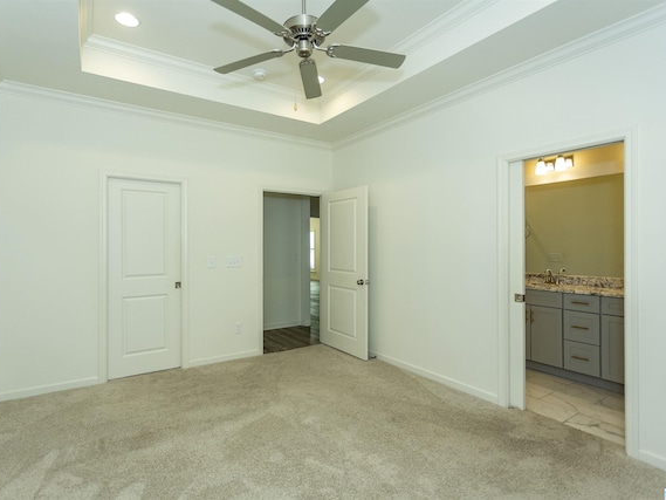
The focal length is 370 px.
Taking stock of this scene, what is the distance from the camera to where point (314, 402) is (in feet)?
9.97

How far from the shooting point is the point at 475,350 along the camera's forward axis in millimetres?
3222

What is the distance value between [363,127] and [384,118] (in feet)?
1.06

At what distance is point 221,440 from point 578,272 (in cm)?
395

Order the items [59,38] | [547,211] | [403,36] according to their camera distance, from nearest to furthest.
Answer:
[59,38], [403,36], [547,211]

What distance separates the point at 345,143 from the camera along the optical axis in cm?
467

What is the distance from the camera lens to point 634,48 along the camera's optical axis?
92.2 inches

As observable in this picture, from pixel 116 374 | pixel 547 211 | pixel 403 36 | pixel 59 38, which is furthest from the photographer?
pixel 547 211

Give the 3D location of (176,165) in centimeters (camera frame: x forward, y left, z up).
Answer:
(379, 164, 88)

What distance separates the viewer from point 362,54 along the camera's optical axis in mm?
2208

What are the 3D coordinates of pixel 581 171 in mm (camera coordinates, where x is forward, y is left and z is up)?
(4044, -2637, 835)

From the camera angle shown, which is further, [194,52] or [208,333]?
[208,333]

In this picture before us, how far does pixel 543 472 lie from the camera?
214cm

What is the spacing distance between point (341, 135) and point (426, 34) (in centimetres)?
180

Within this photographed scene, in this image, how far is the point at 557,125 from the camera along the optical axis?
270 cm

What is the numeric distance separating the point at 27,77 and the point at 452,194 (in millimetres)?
3686

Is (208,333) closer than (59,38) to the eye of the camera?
No

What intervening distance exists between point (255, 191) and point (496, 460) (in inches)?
133

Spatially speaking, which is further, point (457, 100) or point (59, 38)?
point (457, 100)

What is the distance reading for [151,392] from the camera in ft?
10.4

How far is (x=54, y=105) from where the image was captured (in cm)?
318

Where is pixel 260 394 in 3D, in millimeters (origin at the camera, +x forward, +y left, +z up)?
(3191, 635, -1251)

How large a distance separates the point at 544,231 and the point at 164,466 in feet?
14.5
